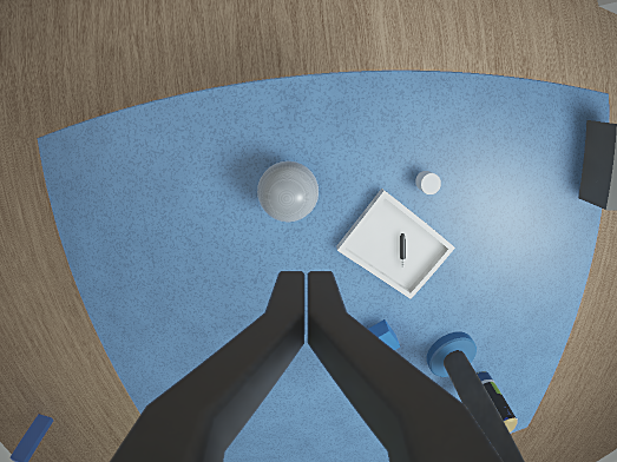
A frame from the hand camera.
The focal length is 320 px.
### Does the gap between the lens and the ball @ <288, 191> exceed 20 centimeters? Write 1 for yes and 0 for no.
1

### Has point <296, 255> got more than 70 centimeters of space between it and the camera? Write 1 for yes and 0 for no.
0

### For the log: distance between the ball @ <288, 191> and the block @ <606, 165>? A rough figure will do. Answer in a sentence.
The vector from the ball @ <288, 191> to the block @ <606, 165> has a length of 48 centimeters.

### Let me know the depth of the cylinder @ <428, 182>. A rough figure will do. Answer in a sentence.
Looking through the camera, the cylinder @ <428, 182> is about 38 centimeters away.

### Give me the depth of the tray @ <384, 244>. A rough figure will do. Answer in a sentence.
The range from the camera to the tray @ <384, 244> is 43 centimeters.

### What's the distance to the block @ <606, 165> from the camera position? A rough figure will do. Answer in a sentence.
From the look of it, the block @ <606, 165> is 34 centimeters from the camera.

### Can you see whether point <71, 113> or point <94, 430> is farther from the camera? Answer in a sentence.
Of point <71, 113> and point <94, 430>, the camera is farther from point <94, 430>.

